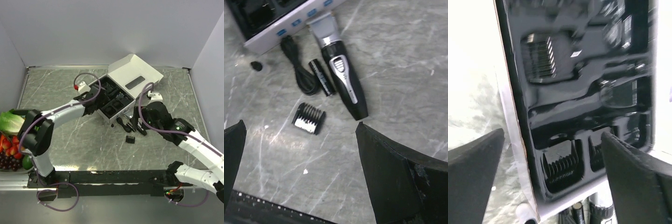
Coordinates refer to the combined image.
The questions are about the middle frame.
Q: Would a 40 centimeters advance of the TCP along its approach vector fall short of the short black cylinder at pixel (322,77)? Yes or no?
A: no
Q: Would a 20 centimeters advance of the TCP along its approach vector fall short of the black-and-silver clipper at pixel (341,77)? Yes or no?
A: no
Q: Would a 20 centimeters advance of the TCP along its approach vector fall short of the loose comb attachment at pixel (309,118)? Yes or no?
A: no
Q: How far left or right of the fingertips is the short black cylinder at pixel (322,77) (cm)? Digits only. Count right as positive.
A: 2.9
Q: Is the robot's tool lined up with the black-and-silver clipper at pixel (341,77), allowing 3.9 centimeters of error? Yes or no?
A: no
